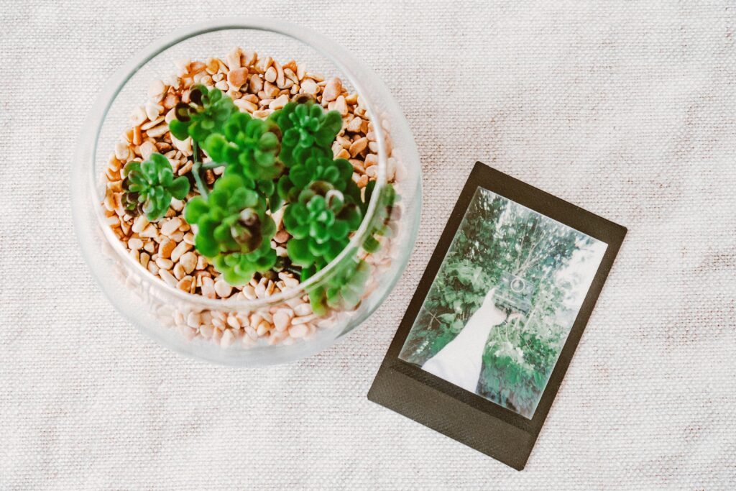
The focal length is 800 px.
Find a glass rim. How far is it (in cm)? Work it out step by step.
Position in the image: (205, 29)
Edges: (119, 68), (362, 241)
Apparent size = sqrt((362 - 119)^2 + (241 - 68)^2) = 298 px
Physical size: about 9.2 cm
Distance from the camera = focal length * physical size / apparent size = 800 * 9.2 / 298 = 24.7 cm
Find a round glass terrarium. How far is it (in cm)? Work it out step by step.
Position in the image: (283, 305)
Edges: (183, 31), (304, 355)
Apparent size = sqrt((304 - 183)^2 + (355 - 31)^2) = 346 px
Physical size: about 11.0 cm
Distance from the camera = focal length * physical size / apparent size = 800 * 11.0 / 346 = 25.4 cm
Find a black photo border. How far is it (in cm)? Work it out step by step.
Position in the image: (463, 402)
Edges: (445, 433), (551, 195)
Apparent size = sqrt((551 - 445)^2 + (433 - 195)^2) = 261 px
Physical size: about 9.8 cm
Distance from the camera = focal length * physical size / apparent size = 800 * 9.8 / 261 = 30.0 cm
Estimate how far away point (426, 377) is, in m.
0.30
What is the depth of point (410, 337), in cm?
30.1
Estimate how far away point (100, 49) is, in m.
0.31
